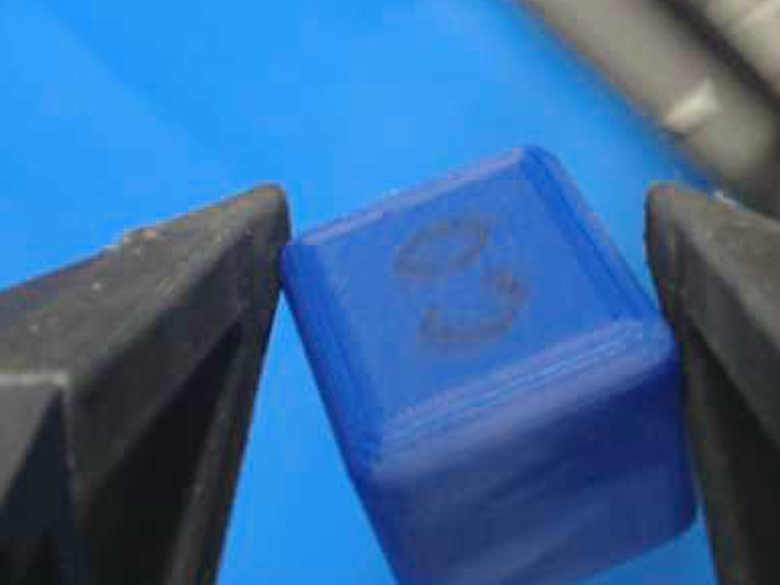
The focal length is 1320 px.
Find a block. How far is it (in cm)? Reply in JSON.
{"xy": [481, 371], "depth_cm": 13.0}
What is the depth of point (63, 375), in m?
0.093
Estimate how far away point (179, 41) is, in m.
0.558
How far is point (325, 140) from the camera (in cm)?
59.5
